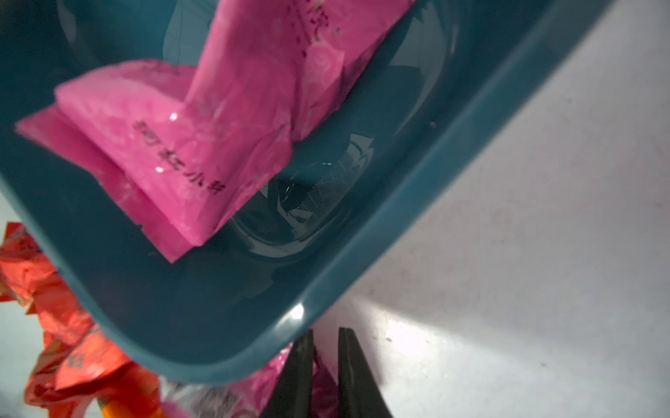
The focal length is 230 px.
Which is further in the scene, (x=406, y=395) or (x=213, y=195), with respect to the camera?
(x=406, y=395)

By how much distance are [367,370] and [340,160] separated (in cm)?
7.5

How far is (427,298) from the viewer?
0.102m

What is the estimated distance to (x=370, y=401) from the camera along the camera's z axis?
0.061 m

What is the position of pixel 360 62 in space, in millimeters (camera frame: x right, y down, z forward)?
(11, -48, 82)

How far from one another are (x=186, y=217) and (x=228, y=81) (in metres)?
0.038

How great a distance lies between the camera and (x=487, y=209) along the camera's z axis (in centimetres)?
9.0

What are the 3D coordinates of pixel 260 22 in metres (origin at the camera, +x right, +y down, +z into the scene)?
(-0.018, -0.047, 0.063)

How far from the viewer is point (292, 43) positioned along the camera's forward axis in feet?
0.233

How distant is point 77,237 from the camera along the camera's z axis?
0.275ft

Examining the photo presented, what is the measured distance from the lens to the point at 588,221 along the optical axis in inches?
3.16

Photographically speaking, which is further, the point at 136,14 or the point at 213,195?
the point at 136,14

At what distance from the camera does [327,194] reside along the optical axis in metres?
0.110

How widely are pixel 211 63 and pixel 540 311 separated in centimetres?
13.3

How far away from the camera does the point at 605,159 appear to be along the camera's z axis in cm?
7.7

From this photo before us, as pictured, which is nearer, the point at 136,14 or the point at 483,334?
the point at 483,334
